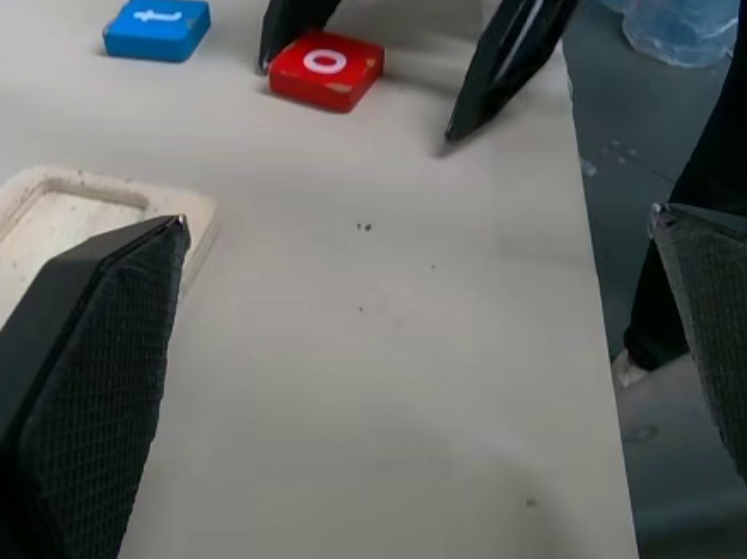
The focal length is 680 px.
I'm curious how wide the red block at (325,69) is. [centimetres] Number only.
Answer:
3.5
Along the viewing direction, how far away is the red block at (325,69), in centimetres? Number only.
Answer:
23.0
